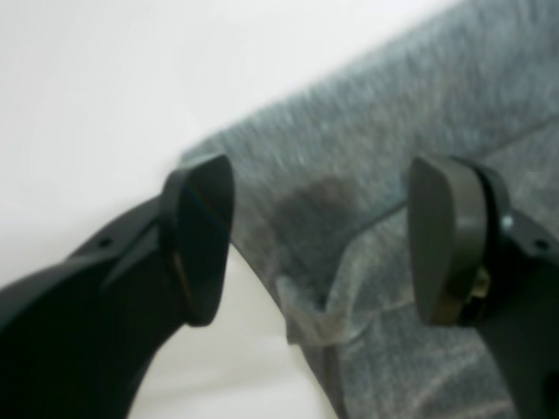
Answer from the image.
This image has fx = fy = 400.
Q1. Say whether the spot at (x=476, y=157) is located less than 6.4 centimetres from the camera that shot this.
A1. no

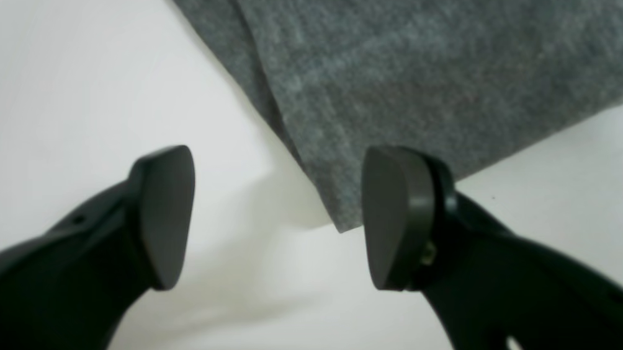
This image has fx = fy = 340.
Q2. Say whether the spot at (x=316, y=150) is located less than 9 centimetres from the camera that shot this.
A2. no

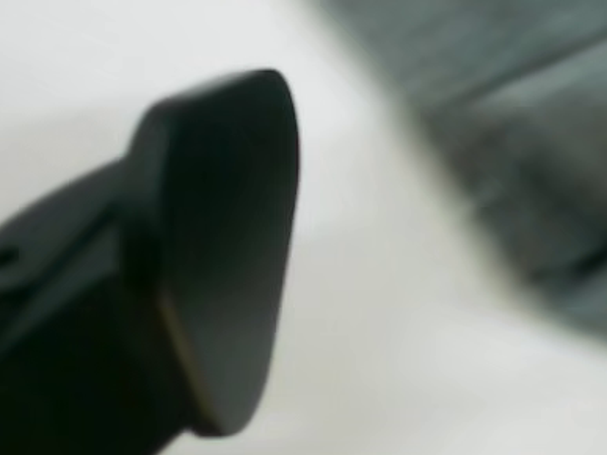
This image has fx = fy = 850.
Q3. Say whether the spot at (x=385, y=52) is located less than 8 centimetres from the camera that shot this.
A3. no

